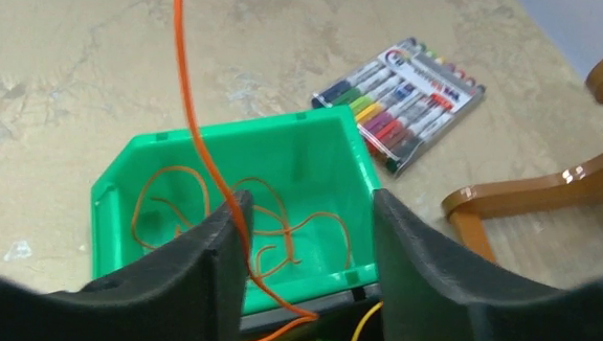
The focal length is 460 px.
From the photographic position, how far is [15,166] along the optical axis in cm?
35.9

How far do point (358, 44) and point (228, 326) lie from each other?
396 mm

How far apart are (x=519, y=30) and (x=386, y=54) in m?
0.177

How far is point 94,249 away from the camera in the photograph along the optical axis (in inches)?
11.45

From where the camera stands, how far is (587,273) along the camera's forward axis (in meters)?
0.337

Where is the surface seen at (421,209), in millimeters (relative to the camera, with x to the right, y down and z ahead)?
(95, 31, 359)

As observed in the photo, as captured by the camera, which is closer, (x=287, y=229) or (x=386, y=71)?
(x=287, y=229)

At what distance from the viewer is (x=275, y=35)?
0.460 meters

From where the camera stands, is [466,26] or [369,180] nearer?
[369,180]

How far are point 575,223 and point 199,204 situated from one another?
0.296 meters

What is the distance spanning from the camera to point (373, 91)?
41.1cm

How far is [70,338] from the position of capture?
0.156 ft

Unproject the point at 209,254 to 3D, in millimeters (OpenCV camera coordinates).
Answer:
(-18, 17, 92)

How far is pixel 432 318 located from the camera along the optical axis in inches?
2.90

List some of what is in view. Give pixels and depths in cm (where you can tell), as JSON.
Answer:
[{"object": "hanging orange cable", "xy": [184, 81]}, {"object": "green bin", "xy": [179, 159], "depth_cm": 29.4}]

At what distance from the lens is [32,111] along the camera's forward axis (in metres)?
0.390

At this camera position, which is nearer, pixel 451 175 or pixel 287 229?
pixel 287 229

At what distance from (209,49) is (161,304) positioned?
409 millimetres
